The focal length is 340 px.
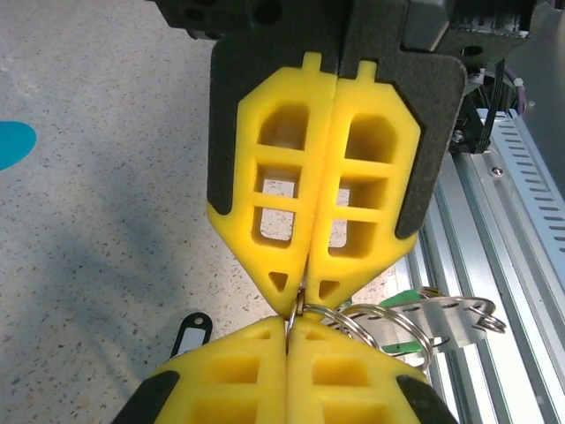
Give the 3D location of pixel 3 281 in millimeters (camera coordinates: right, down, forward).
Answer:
(-210, 53, 256)

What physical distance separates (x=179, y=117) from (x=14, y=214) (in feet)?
0.582

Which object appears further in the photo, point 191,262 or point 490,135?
point 490,135

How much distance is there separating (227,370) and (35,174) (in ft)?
1.110

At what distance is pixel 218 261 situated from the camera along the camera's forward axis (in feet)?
0.888

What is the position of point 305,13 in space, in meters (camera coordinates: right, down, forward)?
(0.005, -0.040, 0.069)

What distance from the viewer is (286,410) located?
0.183 feet

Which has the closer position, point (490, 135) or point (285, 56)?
point (285, 56)

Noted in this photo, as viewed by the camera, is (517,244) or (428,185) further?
(517,244)

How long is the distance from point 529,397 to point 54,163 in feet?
1.402

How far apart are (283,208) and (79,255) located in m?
0.253

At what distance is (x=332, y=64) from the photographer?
0.232 feet

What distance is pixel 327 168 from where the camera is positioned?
0.077 meters

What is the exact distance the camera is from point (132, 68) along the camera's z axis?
42.6 centimetres

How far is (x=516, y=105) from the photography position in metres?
0.398

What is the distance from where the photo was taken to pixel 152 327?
0.239 metres

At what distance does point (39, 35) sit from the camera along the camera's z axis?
46.9cm

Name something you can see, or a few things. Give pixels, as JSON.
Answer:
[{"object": "keyring", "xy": [446, 321]}]
